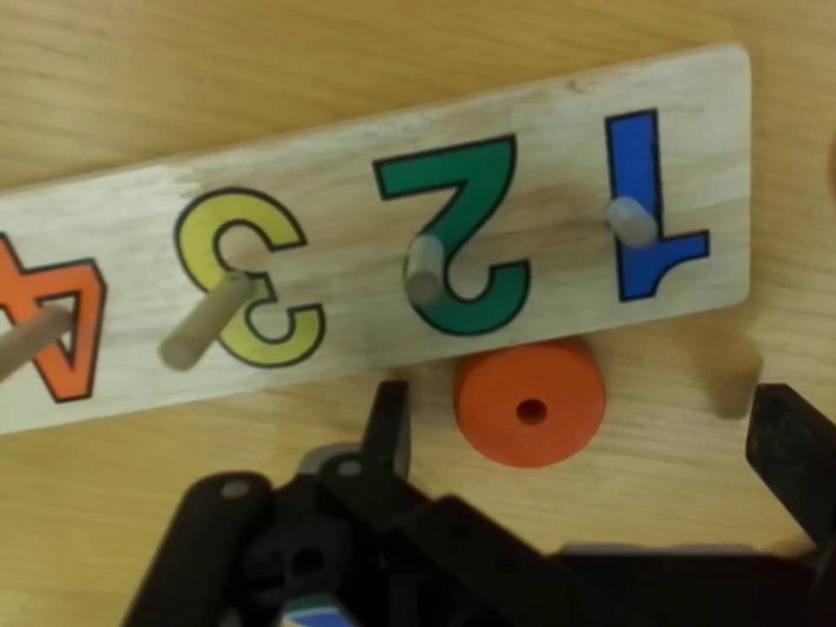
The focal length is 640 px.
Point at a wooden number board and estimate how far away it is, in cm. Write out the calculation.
Location: (293, 252)
Edges: (306, 133), (352, 372)
Size in pixels = √((352 − 306)² + (372 − 133)²) = 243 px
Real size ≈ 5.5 cm
Depth = focal length × real size ÷ size in pixels = 640 × 5.5 ÷ 243 = 14.5 cm
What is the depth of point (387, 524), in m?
0.094
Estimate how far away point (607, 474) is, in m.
0.174
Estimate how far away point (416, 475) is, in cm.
17.5
